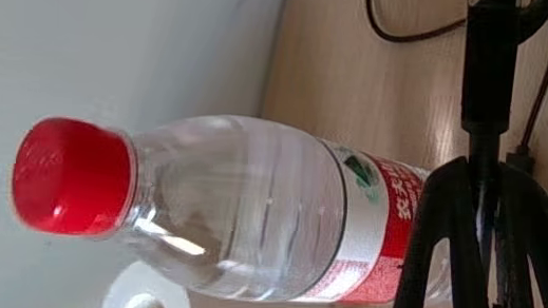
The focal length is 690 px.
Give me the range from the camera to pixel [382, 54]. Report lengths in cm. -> 42.8
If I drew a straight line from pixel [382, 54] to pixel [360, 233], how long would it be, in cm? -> 18.8
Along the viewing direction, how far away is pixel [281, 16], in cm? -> 50.5
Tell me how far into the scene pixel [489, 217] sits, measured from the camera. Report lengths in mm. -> 117
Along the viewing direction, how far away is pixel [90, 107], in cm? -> 42.3
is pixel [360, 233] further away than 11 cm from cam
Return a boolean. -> true
